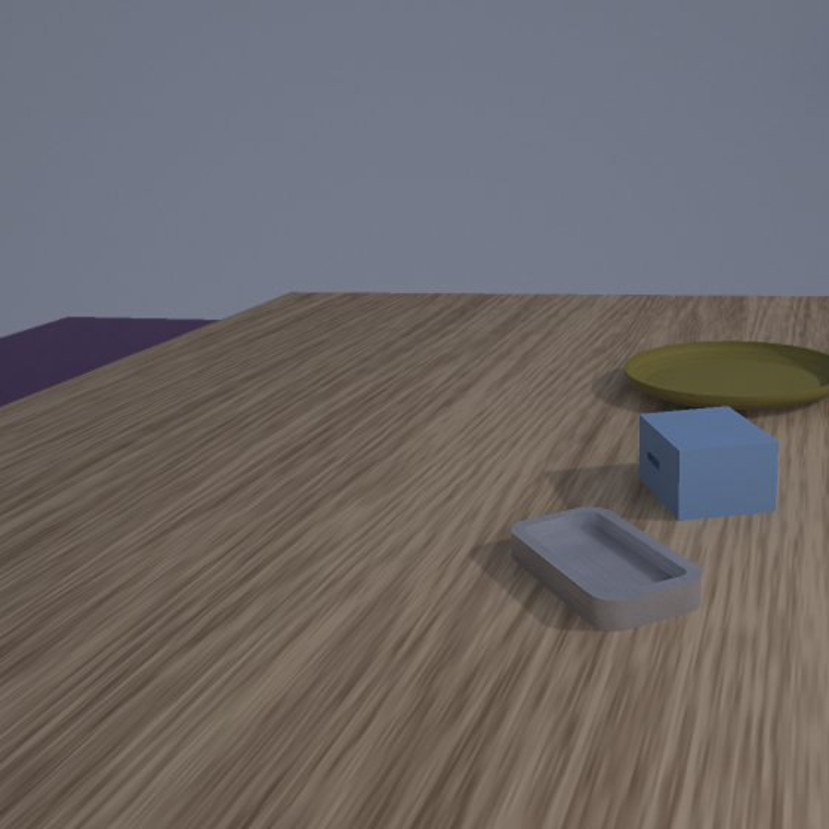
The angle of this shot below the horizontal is 17 degrees.
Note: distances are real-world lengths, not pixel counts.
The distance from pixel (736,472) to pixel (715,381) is 9.8 in.
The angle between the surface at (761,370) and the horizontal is 0 degrees.
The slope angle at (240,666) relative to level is 0 degrees.
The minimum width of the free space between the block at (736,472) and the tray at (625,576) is 1.6 in.
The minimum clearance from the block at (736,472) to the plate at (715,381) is 3.7 in.
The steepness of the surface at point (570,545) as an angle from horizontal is 0 degrees.
